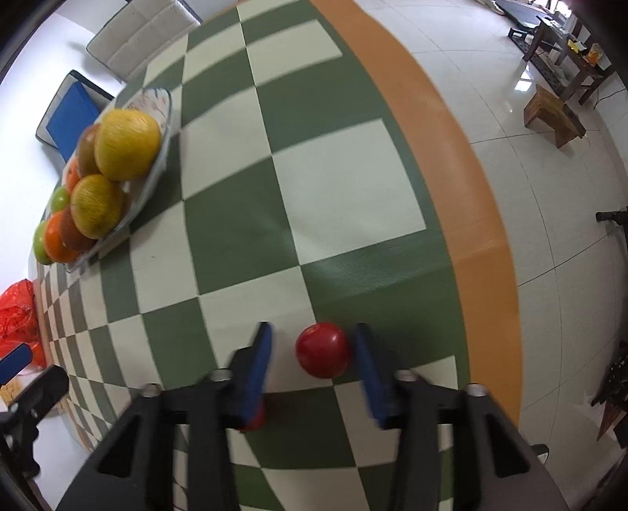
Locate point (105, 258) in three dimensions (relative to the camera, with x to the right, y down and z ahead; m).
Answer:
(-0.231, -0.008, 0.198)

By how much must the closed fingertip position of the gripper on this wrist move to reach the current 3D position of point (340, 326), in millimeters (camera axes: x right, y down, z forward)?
(15, -3, 4)

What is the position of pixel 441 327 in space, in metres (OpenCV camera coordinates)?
(0.073, 0.034, 0.119)

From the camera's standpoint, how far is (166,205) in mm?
170

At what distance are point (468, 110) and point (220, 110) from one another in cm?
109.9

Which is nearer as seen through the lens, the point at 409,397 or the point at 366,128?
the point at 409,397

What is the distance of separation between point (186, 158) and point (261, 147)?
2.83 inches

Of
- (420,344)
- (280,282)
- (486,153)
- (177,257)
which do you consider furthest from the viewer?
(486,153)

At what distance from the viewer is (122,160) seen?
0.125 meters

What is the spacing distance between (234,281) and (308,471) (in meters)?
0.156

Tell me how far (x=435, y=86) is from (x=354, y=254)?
0.132 m

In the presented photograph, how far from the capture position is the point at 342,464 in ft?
0.426

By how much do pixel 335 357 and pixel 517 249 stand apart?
3.201 feet

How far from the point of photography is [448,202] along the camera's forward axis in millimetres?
118

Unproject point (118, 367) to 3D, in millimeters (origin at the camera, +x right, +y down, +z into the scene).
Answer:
(-221, 116, 193)

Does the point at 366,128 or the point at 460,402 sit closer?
the point at 460,402

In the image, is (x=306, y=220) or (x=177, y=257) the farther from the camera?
(x=177, y=257)

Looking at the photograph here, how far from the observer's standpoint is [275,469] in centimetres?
14.3

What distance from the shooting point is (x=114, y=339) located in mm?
193

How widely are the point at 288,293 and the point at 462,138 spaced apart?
5.72 inches

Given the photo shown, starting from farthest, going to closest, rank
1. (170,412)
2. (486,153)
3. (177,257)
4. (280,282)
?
1. (486,153)
2. (177,257)
3. (280,282)
4. (170,412)

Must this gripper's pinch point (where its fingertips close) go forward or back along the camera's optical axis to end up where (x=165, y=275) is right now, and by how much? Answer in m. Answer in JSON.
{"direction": "forward", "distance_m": 0.039}

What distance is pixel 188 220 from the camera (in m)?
0.163

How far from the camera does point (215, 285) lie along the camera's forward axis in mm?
155

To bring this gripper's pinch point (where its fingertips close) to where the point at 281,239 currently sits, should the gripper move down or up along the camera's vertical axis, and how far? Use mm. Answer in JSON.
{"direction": "up", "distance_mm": 53}

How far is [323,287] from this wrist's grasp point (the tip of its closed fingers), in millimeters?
26

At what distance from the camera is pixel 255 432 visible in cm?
14.7
